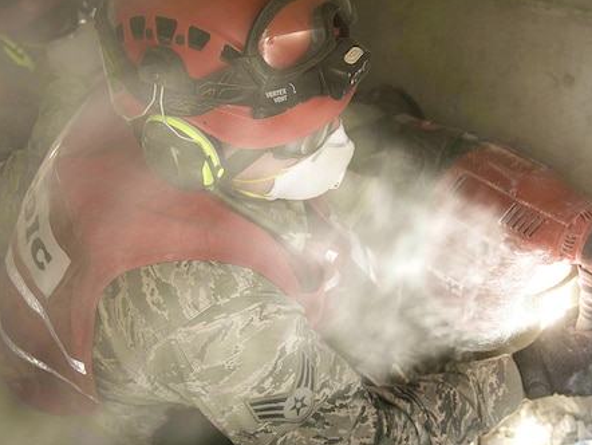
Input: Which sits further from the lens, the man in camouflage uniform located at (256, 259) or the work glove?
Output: work glove
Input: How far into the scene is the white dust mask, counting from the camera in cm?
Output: 80.5
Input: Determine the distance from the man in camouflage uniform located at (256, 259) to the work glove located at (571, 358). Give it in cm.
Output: 42.1
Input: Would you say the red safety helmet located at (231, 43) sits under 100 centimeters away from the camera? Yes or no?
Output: yes
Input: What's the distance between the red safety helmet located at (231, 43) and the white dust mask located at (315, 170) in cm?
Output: 18.2
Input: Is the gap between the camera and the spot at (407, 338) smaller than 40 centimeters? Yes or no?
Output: no
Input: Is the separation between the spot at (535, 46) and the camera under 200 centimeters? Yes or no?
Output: yes
